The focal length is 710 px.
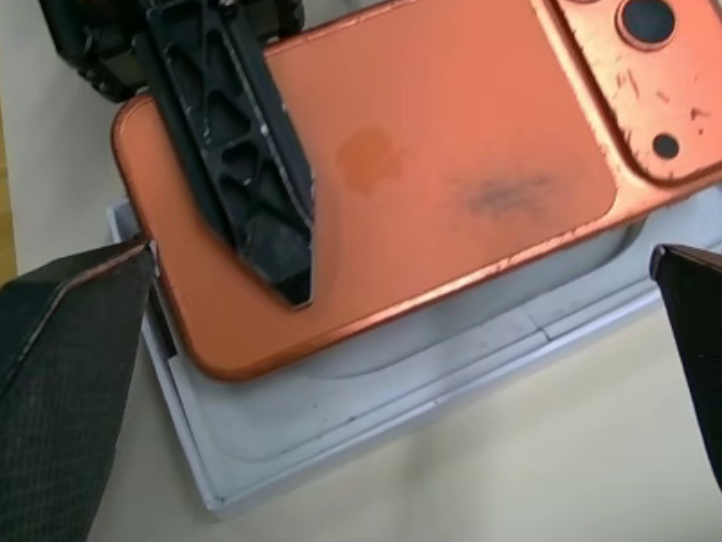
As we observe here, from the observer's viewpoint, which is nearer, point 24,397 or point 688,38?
point 24,397

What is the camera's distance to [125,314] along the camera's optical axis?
0.297 feet

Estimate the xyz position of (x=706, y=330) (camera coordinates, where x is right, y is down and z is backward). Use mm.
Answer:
(43, 7, -90)

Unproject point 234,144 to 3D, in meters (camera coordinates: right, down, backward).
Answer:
(-0.029, -0.029, -0.161)

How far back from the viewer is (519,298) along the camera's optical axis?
20.9cm

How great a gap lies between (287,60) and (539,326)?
0.102 meters

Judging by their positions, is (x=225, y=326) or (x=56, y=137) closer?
(x=225, y=326)

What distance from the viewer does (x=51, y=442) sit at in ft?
0.224

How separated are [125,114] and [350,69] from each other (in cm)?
5.8

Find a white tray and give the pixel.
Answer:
[384, 397]

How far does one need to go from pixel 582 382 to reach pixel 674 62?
91 millimetres

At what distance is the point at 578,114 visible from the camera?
18.5cm

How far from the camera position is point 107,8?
164 mm

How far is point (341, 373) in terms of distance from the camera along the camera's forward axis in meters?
0.203

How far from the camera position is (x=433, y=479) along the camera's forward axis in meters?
0.194

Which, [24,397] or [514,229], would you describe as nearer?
[24,397]

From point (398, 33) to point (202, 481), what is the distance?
0.129m

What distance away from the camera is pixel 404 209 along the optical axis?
178 millimetres
